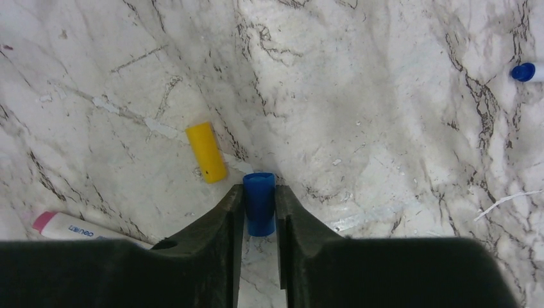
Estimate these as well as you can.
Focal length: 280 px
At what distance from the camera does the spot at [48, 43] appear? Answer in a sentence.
The spot at [48, 43] is at a depth of 13.5 cm.
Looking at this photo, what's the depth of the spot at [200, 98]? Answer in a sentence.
From the lens, the spot at [200, 98] is about 14.3 cm away.
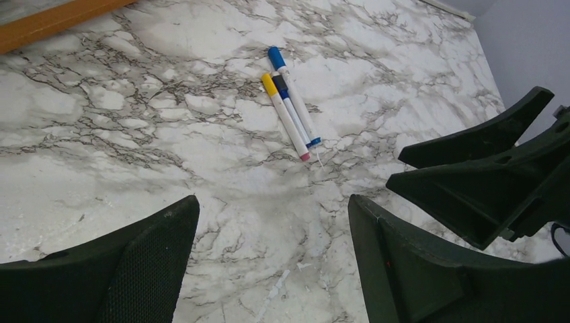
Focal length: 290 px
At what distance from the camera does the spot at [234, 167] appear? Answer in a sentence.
The spot at [234, 167] is at a depth of 32.7 cm.
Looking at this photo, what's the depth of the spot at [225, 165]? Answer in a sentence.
From the lens, the spot at [225, 165] is about 32.2 cm away.
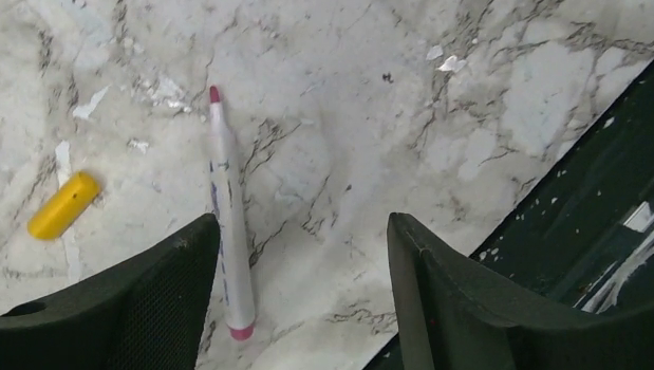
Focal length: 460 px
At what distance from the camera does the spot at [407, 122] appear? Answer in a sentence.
The spot at [407, 122] is at a depth of 21.2 cm.
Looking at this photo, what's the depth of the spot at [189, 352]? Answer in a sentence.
From the lens, the spot at [189, 352] is about 11.6 cm away.
